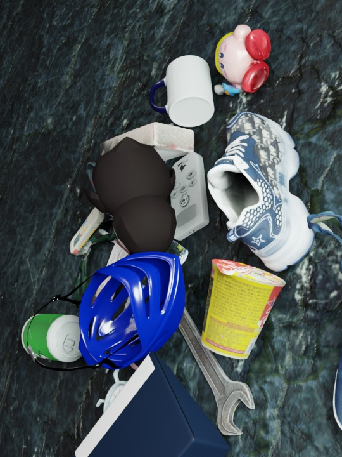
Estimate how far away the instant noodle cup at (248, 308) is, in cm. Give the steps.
Opposite edges: (250, 265), (219, 354)
Real size across the view ≈ 12.6 cm
Apparent size = √((250 − 219)² + (354 − 265)²) = 94 px
Focal length ≈ 580 px
Depth = focal length × real size / apparent size = 580 × 12.6 / 94 = 77.7 cm
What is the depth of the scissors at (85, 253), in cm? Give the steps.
Opposite edges: (114, 232), (73, 297)
Real size across the view ≈ 15.4 cm
Apparent size = √((114 − 73)² + (297 − 232)²) = 77 px
Depth = focal length × real size / apparent size = 580 × 15.4 / 77 = 116.0 cm
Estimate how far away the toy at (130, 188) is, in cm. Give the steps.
Opposite edges: (129, 137), (129, 253)
Real size across the view ≈ 19.1 cm
Apparent size = 253 − 137 = 116 px
Depth = focal length × real size / apparent size = 580 × 19.1 / 116 = 95.5 cm
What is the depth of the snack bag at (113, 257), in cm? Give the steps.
Opposite edges: (114, 240), (95, 297)
Real size across the view ≈ 11.4 cm
Apparent size = √((114 − 95)² + (297 − 240)²) = 60 px
Depth = focal length × real size / apparent size = 580 × 11.4 / 60 = 110.2 cm
